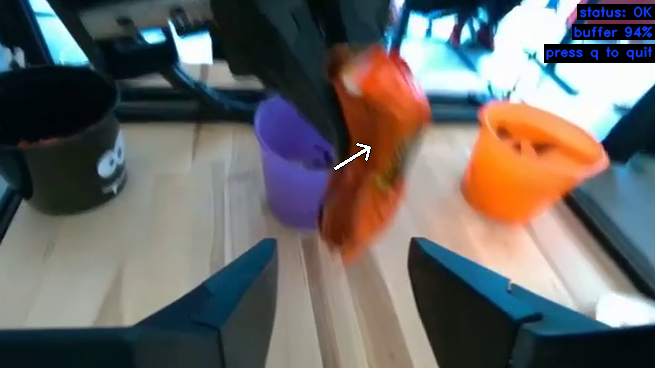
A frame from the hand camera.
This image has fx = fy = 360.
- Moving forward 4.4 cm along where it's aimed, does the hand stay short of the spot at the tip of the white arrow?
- No.
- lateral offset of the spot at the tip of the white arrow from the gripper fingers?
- Right: 0.7 cm.
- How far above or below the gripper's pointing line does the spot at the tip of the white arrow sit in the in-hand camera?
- Up: 2.8 cm.
